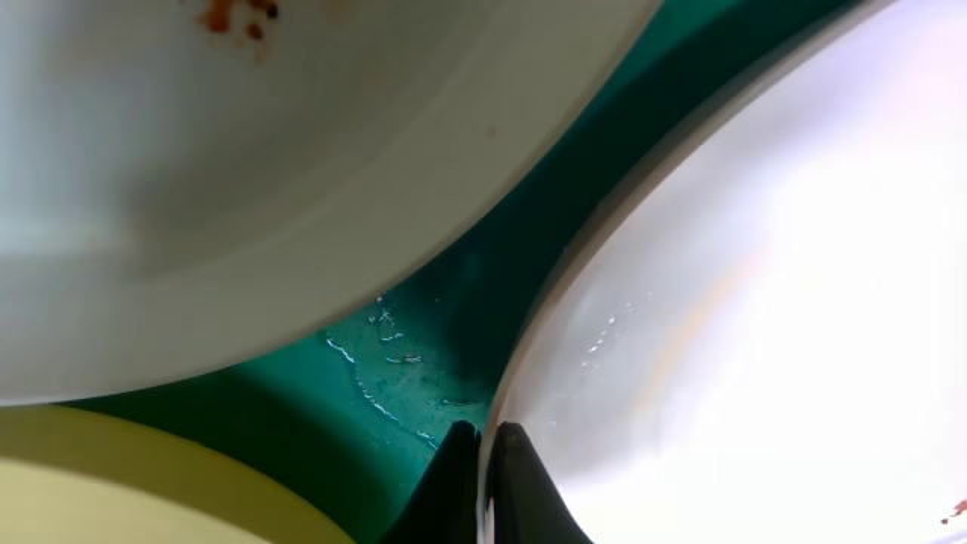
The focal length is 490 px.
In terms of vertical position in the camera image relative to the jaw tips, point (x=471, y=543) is further down.
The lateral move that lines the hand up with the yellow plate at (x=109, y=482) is 6.2 cm left.
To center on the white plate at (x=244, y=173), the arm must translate left.
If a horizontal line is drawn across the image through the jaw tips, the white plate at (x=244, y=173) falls above it.
